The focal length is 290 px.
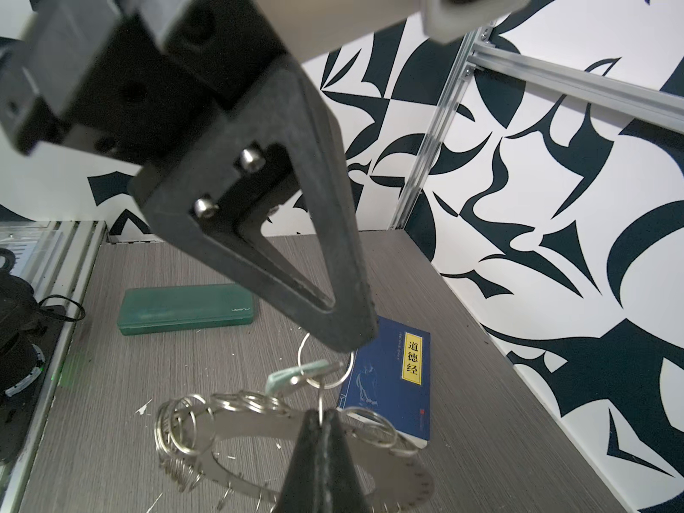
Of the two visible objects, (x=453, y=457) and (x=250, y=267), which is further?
(x=453, y=457)

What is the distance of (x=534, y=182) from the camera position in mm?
551

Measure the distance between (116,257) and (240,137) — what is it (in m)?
0.58

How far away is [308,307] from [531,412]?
1.864 feet

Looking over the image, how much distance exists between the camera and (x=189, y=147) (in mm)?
83

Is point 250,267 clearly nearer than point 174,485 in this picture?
Yes

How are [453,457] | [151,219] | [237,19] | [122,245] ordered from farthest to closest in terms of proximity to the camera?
[122,245] → [453,457] → [151,219] → [237,19]

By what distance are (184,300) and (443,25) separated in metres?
0.48

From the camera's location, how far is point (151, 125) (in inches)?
2.96

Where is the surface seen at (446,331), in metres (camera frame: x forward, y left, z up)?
(0.582, -0.203, -0.140)

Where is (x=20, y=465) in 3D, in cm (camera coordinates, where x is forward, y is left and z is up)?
(27.7, 34.3, -20.9)

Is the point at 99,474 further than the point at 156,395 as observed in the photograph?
No

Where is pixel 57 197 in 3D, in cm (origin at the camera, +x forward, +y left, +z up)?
(50.7, 54.3, 10.6)

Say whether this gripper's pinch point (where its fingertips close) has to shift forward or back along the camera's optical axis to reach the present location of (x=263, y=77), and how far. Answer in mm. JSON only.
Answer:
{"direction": "back", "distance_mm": 19}

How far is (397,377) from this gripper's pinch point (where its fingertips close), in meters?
0.40

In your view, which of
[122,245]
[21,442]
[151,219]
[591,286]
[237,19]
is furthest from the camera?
[122,245]

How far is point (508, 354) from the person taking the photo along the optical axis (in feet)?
1.98

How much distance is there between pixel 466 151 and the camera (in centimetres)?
67.0

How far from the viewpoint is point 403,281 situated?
662 mm

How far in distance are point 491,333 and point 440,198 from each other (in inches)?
12.56

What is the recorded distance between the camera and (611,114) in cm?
45.1

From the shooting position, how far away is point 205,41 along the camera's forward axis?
0.06m

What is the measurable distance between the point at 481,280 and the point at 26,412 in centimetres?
76.3

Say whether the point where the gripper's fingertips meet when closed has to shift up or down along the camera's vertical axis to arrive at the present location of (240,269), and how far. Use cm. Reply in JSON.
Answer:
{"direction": "up", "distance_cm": 4.7}

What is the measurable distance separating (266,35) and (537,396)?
679mm

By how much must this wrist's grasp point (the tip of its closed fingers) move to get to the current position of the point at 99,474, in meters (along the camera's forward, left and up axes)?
(0.199, 0.257, -0.172)

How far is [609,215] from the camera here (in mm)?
461
